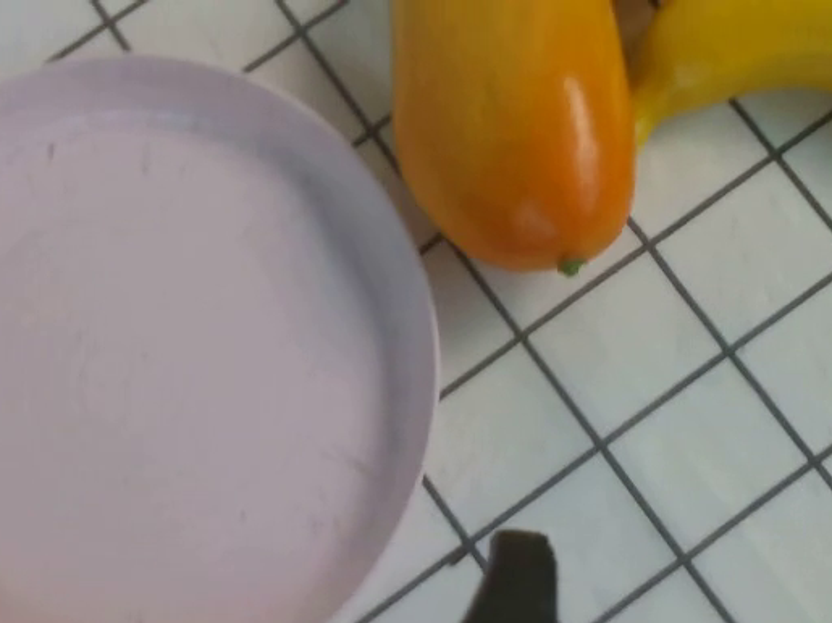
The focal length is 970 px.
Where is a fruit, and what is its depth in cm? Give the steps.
Location: (511, 117)
Edges: (394, 136), (634, 136)
Size in pixels = 634 - 394 = 240 px
Real size ~ 6.5 cm
Depth = focal length * real size / size in pixels = 970 * 6.5 / 240 = 26.3 cm
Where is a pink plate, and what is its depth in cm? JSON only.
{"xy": [196, 362], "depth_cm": 29.9}
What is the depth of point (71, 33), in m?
0.321
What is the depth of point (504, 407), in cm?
29.2
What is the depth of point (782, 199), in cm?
29.7
